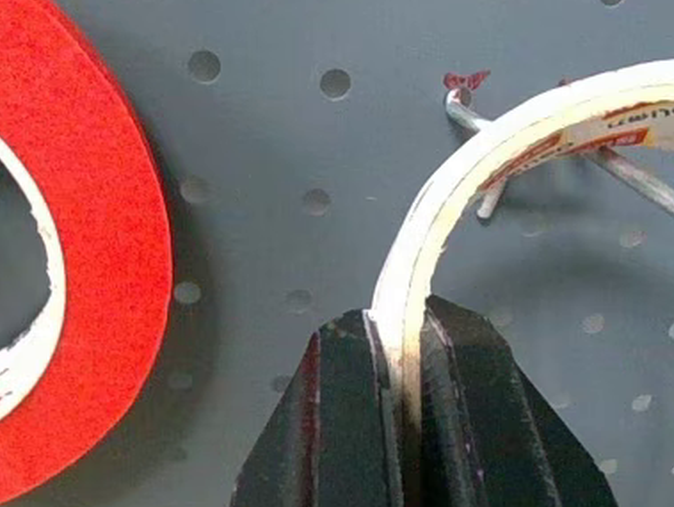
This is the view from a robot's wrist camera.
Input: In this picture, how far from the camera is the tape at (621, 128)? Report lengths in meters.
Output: 0.100 m
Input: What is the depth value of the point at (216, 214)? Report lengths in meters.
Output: 0.134 m
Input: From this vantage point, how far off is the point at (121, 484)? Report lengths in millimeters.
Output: 166 mm
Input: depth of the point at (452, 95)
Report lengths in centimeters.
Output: 13.3 cm
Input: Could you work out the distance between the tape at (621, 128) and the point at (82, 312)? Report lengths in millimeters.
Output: 93 mm
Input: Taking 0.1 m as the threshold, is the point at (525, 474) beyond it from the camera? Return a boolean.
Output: false
